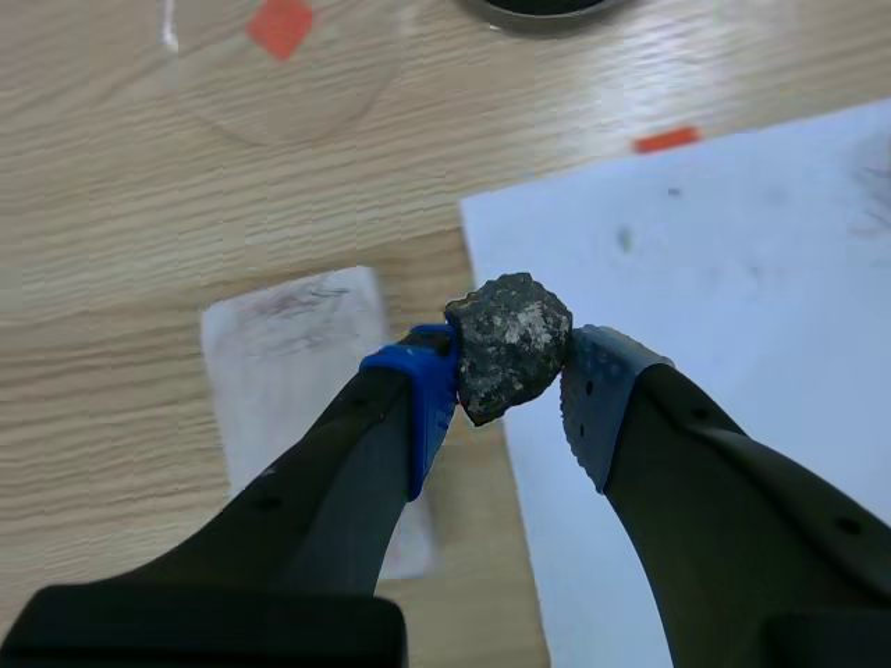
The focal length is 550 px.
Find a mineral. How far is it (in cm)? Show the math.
Location: (511, 341)
Endpoints: (457, 368), (567, 309)
Size in the image = √((567 − 457)² + (368 − 309)²) = 125 px
Actual size ≈ 2.8 cm
Distance = focal length × actual size ÷ size in the image = 550 × 2.8 ÷ 125 = 12.3 cm
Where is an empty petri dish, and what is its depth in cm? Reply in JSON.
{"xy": [286, 71], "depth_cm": 19.1}
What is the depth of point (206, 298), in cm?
19.2
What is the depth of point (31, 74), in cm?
20.2
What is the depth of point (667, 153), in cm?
17.6
